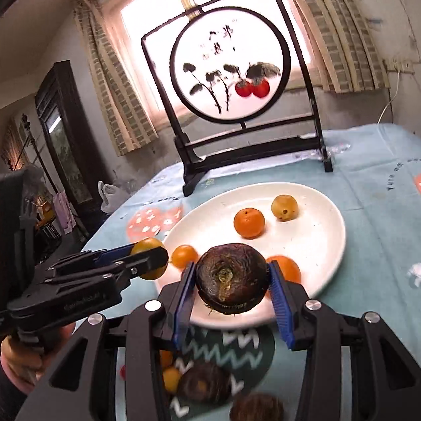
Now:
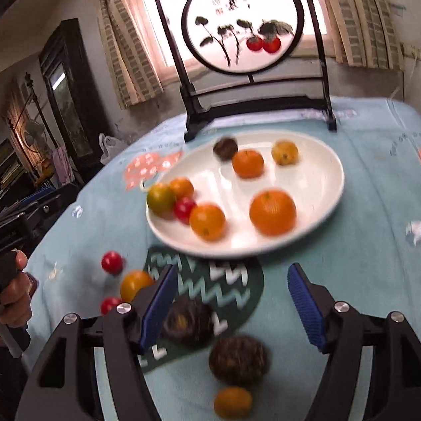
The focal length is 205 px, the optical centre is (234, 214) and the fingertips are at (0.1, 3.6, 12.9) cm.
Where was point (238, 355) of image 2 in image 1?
[257, 410]
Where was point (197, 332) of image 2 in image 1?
[216, 394]
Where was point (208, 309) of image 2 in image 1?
[224, 373]
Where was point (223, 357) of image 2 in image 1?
[243, 413]
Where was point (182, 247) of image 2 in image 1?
[194, 319]
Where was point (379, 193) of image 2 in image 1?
[379, 236]
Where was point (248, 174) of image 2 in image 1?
[250, 234]
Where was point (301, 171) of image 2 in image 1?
[302, 225]
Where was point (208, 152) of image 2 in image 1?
[207, 211]
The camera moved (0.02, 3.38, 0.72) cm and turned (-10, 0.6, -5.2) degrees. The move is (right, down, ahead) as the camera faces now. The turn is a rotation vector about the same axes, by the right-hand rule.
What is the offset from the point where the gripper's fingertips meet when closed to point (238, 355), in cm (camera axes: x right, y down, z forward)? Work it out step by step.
Match in image 1: (257, 410)
Lens distortion: too large to triangulate
Depth ~ 11.7 cm
Right of the camera ~ 0.3 cm
Down from the camera ~ 9.7 cm
From the fingertips = (right, down, depth) - fingertips = (0.3, 9.7, 11.7) - (0.1, 3.6, 12.9) = (0.2, 6.1, -1.2) cm
Between the fingers? no
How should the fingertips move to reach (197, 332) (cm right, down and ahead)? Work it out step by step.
Match in image 1: (216, 394)
Lens distortion: too large to triangulate
Depth ~ 14.0 cm
Right of the camera ~ -2.9 cm
Down from the camera ~ 9.3 cm
From the fingertips = (right, down, depth) - fingertips = (-2.9, 9.3, 14.0) - (0.1, 3.6, 12.9) = (-3.0, 5.7, 1.1) cm
Between the fingers? no
